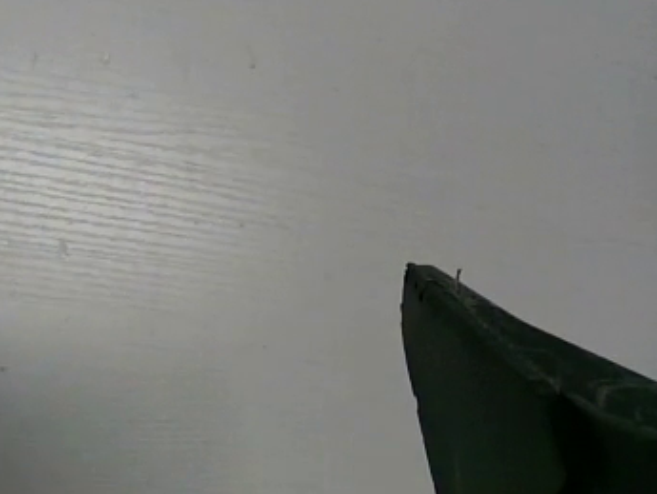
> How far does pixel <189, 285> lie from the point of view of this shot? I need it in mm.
318 mm from the camera.
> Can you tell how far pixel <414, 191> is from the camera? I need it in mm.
It's 375 mm away.
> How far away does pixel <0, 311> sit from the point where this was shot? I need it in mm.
I'd estimate 280 mm.
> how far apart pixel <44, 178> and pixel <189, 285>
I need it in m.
Looks like 0.076 m.
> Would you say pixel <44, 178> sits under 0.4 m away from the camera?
yes
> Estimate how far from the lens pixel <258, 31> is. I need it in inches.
Maybe 13.4 in.
